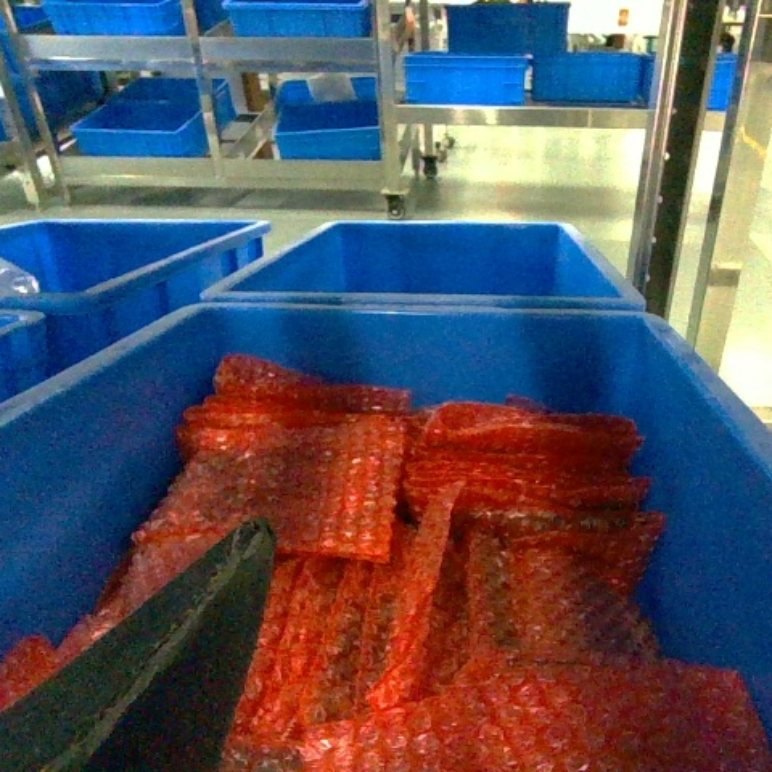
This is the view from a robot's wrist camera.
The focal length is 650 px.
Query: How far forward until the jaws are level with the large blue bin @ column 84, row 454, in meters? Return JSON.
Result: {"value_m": 0.197}
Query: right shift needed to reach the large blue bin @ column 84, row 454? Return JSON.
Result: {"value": false}
